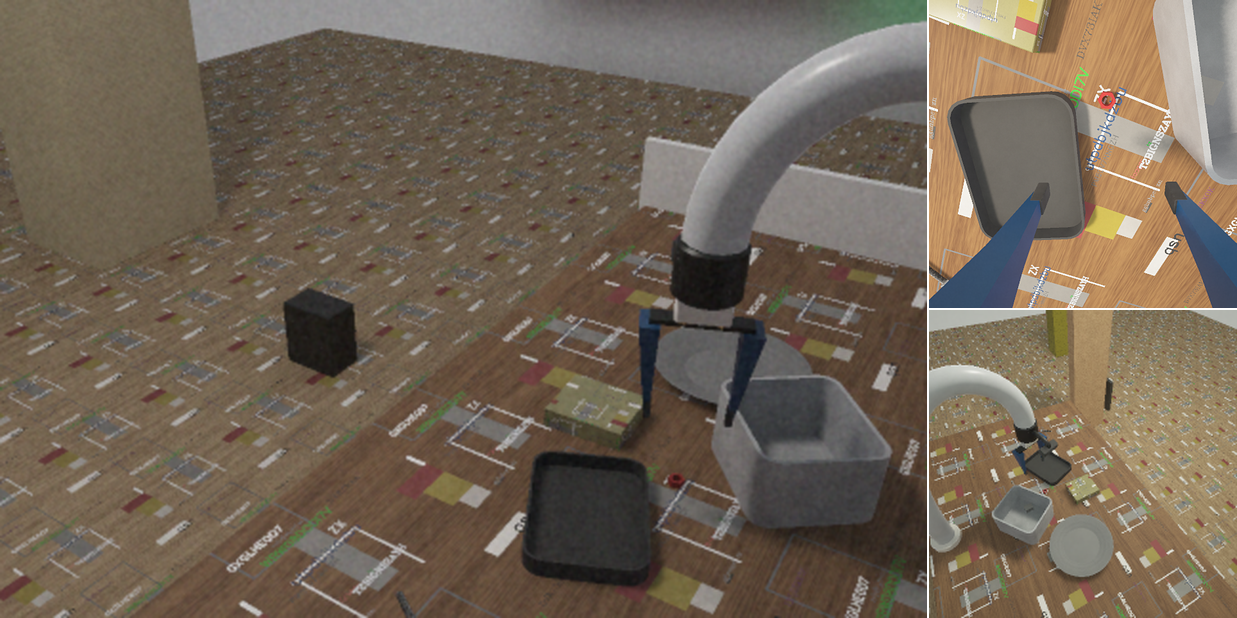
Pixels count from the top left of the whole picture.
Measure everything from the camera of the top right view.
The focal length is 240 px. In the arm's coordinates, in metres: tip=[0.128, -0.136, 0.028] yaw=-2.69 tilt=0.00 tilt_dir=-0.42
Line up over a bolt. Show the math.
Bolt: at (934, 273)
Spot straight below the gripper: (1104, 134)
Offset right in the picture ≈ -0.242 m
Offset up in the picture ≈ -0.201 m
Picture right, in the arm's axes = (cos(yaw), sin(yaw)) = (cos(-2.69), sin(-2.69)) = (-0.900, -0.436)
Picture up, in the arm's axes = (-sin(yaw), cos(yaw)) = (0.436, -0.900)
Move = offset right × picture right + offset up × picture up = -0.242 × (-0.900, -0.436) + (-0.201) × (0.436, -0.900) = (0.130, 0.286) m
New position = tip + move = (0.128, -0.136) + (0.130, 0.286) = (0.258, 0.150) m
Length of the move = √(0.130² + 0.286²) = 0.314 m
Lined up to begin with (within 0.02 m)? 0.314 ≥ 0.02, so no
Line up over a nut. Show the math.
Nut: at (1110, 104)
Spot straight below the gripper: (1104, 134)
Offset right in the picture ≈ 0.006 m
Offset up in the picture ≈ 0.035 m
Picture right, in the arm's axes = (cos(yaw), sin(yaw)) = (cos(-2.69), sin(-2.69)) = (-0.900, -0.436)
Picture up, in the arm's axes = (-sin(yaw), cos(yaw)) = (0.436, -0.900)
Move = offset right × picture right + offset up × picture up = 0.006 × (-0.900, -0.436) + 0.035 × (0.436, -0.900) = (0.010, -0.034) m
New position = tip + move = (0.128, -0.136) + (0.010, -0.034) = (0.138, -0.170) m
Length of the move = √(0.010² + (-0.034)²) = 0.035 m
Lined up to begin with (within 0.02 m)? 0.035 ≥ 0.02, so no
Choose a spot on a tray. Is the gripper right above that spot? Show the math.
Tray: at (1021, 158)
Spot straight below the gripper: (1104, 134)
Offset right in the picture ≈ -0.095 m
Offset up in the picture ≈ -0.027 m
Picture right, in the arm's axes = (cos(yaw), sin(yaw)) = (cos(-2.69), sin(-2.69)) = (-0.900, -0.436)
Picture up, in the arm's axes = (-sin(yaw), cos(yaw)) = (0.436, -0.900)
Move = offset right × picture right + offset up × picture up = -0.095 × (-0.900, -0.436) + (-0.027) × (0.436, -0.900) = (0.074, 0.066) m
New position = tip + move = (0.128, -0.136) + (0.074, 0.066) = (0.202, -0.070) m
Length of the move = √(0.074² + 0.066²) = 0.099 m
Lined up (within 0.02 m)? 0.099 ≥ 0.02, so no
